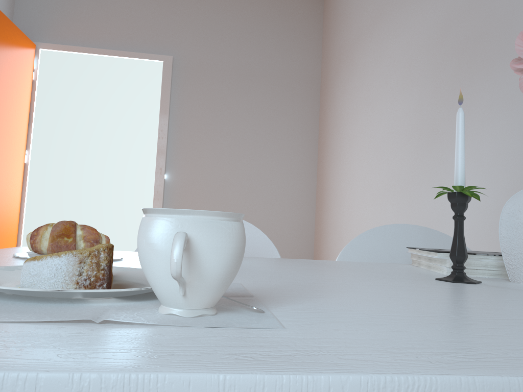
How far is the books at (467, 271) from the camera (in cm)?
90.4
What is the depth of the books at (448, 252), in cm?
90.5
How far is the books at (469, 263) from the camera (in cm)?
90.1
